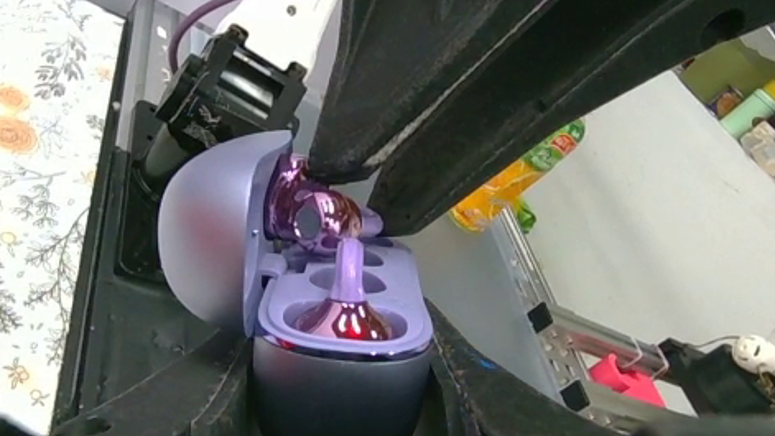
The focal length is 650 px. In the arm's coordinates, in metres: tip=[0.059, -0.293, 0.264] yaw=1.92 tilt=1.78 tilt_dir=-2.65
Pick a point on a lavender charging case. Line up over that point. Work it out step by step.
Lavender charging case: pixel (338, 397)
Where the gripper would land: (343, 306)
Error right in the picture: about -0.018 m
Error up in the picture: about -0.051 m
Picture right, in the arm's axes = (cos(yaw), sin(yaw)) = (cos(1.92), sin(1.92)) = (-0.342, 0.940)
Picture up, in the arm's axes = (-sin(yaw), cos(yaw)) = (-0.940, -0.342)
Move = error right * picture right + error up * picture up = -0.018 * (-0.342, 0.940) + (-0.051) * (-0.940, -0.342) = (0.054, 0.001) m
Goal = tip + move = (0.059, -0.293) + (0.054, 0.001) = (0.113, -0.292) m
Length of the move = sqrt(0.054^2 + 0.001^2) = 0.054 m
Lined up already (within 0.02 m)? 0.054 >= 0.02, so no
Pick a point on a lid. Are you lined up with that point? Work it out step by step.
Lid: pixel (213, 236)
Where the gripper would land: (343, 306)
Error right in the picture: about -0.040 m
Error up in the picture: about -0.028 m (measured parallel to the ground, though from here the point appears above the landing spot)
Picture right, in the arm's axes = (cos(yaw), sin(yaw)) = (cos(1.92), sin(1.92)) = (-0.342, 0.940)
Picture up, in the arm's axes = (-sin(yaw), cos(yaw)) = (-0.940, -0.342)
Move = error right * picture right + error up * picture up = -0.040 * (-0.342, 0.940) + (-0.028) * (-0.940, -0.342) = (0.040, -0.028) m
Goal = tip + move = (0.059, -0.293) + (0.040, -0.028) = (0.099, -0.321) m
Length of the move = sqrt(0.040^2 + (-0.028)^2) = 0.049 m
Lined up (within 0.02 m)? 0.049 >= 0.02, so no
